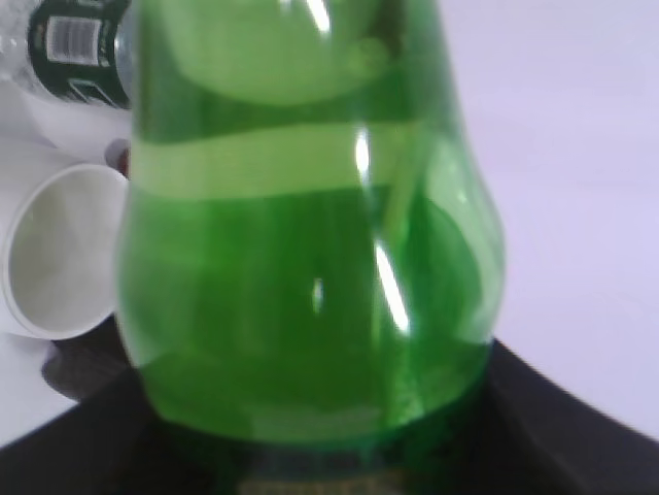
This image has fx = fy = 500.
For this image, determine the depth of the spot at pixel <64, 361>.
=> approximately 9.7 in
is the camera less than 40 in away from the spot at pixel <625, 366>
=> yep
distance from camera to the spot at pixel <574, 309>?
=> approximately 14.9 in
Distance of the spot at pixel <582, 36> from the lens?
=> approximately 15.2 in
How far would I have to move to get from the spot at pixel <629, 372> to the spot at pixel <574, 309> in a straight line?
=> approximately 2.2 in
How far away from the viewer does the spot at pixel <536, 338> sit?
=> approximately 15.1 in
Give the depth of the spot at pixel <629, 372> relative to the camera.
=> approximately 14.3 in
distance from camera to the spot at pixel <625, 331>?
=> approximately 14.5 in
